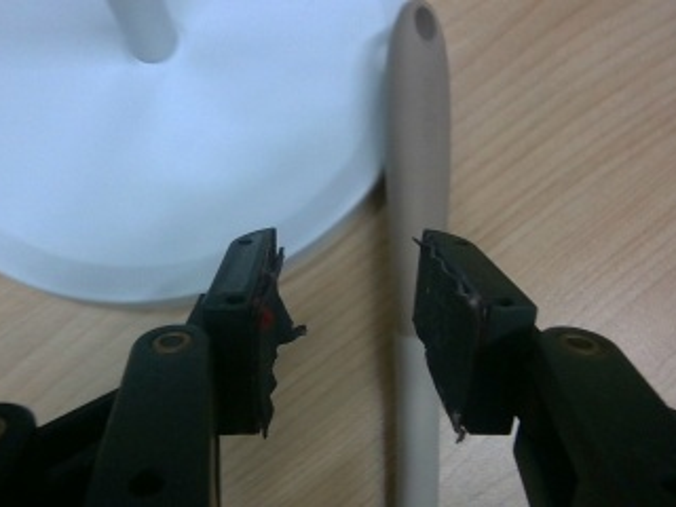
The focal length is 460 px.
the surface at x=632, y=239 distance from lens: 17.7 centimetres
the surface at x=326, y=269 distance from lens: 16.9 centimetres
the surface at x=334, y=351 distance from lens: 16.2 centimetres
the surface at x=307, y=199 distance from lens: 16.4 centimetres
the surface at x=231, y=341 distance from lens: 7.6 centimetres
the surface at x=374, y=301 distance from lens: 16.7 centimetres
